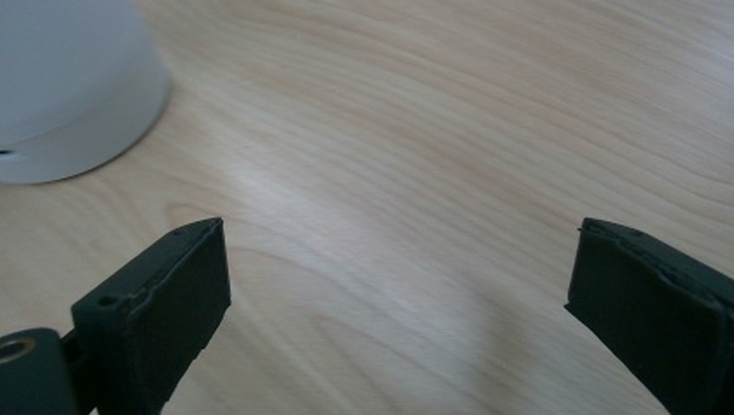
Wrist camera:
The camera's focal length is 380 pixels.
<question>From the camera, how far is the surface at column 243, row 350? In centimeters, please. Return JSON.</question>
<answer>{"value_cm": 11.3}</answer>
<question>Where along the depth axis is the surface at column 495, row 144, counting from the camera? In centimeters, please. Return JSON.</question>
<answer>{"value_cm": 14.9}</answer>
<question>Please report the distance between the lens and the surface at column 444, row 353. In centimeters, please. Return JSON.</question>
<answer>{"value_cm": 11.3}</answer>
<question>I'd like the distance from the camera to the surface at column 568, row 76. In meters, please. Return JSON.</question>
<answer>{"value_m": 0.167}</answer>
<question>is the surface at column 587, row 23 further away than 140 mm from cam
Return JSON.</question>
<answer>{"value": true}</answer>
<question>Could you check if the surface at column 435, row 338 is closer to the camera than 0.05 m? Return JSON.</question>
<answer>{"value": false}</answer>
